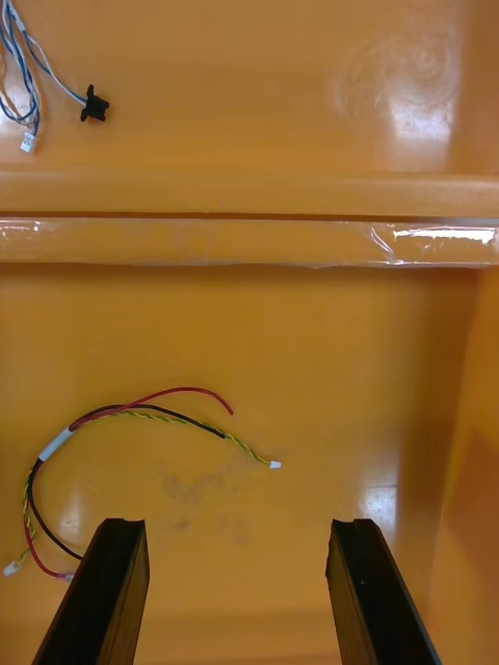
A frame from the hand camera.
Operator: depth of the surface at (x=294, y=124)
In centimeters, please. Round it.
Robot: approx. 20 centimeters
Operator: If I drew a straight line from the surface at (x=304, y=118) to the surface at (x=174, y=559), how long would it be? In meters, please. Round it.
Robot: approx. 0.26 meters
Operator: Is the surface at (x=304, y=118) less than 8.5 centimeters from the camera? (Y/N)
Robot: N
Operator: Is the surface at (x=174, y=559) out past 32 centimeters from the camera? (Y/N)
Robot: N
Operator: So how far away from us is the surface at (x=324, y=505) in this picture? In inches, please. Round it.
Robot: approx. 10 inches
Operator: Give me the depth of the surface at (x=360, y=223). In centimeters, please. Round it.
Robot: approx. 15 centimeters
